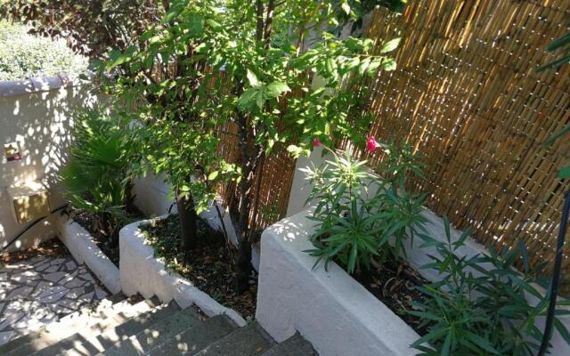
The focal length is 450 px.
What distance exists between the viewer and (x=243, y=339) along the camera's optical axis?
2848mm

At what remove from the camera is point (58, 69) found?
5.21m

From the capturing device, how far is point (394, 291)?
256 cm

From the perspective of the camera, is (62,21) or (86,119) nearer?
(62,21)

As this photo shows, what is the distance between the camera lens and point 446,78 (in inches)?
98.6

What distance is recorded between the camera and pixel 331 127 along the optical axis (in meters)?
2.88

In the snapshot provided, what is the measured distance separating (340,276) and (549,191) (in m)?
1.10

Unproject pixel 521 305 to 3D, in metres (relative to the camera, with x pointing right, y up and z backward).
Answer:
(1.03, -0.56, -1.98)

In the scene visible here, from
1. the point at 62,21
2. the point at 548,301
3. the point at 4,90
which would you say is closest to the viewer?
the point at 548,301

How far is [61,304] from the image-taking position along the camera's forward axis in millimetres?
4523

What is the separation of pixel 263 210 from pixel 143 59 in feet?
5.82

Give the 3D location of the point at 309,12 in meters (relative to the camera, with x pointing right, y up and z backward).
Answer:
(0.15, 1.00, -2.73)

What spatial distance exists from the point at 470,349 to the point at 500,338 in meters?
0.16

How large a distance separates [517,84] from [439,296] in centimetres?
109

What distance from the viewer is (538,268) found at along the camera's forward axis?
2092mm

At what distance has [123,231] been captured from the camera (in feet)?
13.9

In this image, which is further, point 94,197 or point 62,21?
point 94,197

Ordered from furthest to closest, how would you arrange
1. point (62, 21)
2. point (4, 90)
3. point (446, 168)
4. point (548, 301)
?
point (4, 90) → point (62, 21) → point (446, 168) → point (548, 301)

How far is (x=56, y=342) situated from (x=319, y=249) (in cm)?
250

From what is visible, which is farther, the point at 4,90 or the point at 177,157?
the point at 4,90

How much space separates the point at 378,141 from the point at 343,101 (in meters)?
0.35

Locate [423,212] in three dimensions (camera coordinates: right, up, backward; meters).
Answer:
(0.82, -0.20, -2.67)

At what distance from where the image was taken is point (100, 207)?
4711 mm
